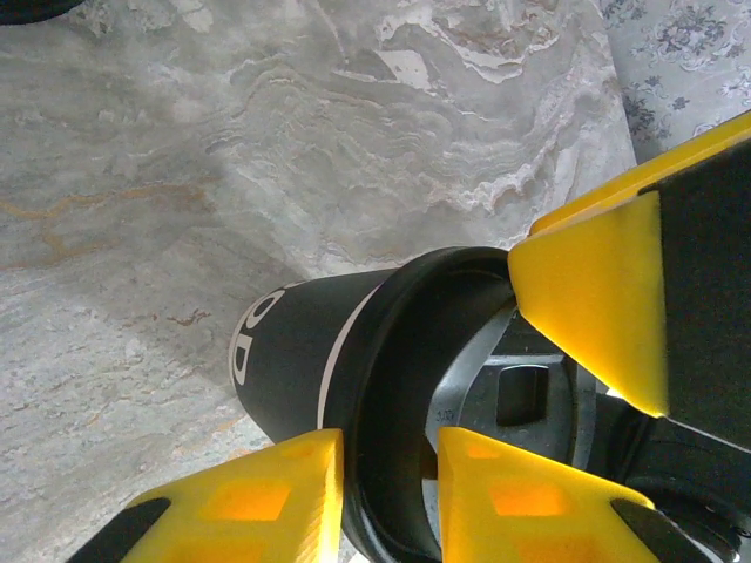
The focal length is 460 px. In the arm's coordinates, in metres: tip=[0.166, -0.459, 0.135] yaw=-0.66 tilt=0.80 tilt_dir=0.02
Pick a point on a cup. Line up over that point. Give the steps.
Cup: pixel (293, 358)
Where the gripper would land: (375, 450)
Error right in the image ≈ 0.003 m
Error up in the image ≈ 0.014 m
Image right, in the arm's axes = (cos(yaw), sin(yaw)) = (cos(-0.66), sin(-0.66)) = (0.790, -0.613)
Image up, in the arm's axes = (-sin(yaw), cos(yaw)) = (0.613, 0.790)
Move = error right × image right + error up × image up = 0.003 × (0.790, -0.613) + 0.014 × (0.613, 0.790) = (0.011, 0.009) m
New position = tip + move = (0.166, -0.459) + (0.011, 0.009) = (0.177, -0.450) m
Length of the move = √(0.011² + 0.009²) = 0.014 m
Lined up before the move (within 0.02 m)? 0.014 < 0.02, so yes
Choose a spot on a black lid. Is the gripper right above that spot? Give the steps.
Black lid: pixel (393, 340)
Where the gripper would land: (375, 450)
Error right in the image ≈ 0.006 m
Error up in the image ≈ 0.021 m
Image right, in the arm's axes = (cos(yaw), sin(yaw)) = (cos(-0.66), sin(-0.66)) = (0.790, -0.613)
Image up, in the arm's axes = (-sin(yaw), cos(yaw)) = (0.613, 0.790)
Move = error right × image right + error up × image up = 0.006 × (0.790, -0.613) + 0.021 × (0.613, 0.790) = (0.018, 0.013) m
New position = tip + move = (0.166, -0.459) + (0.018, 0.013) = (0.184, -0.446) m
Length of the move = √(0.018² + 0.013²) = 0.022 m
Lined up (within 0.02 m)? 0.022 ≥ 0.02, so no
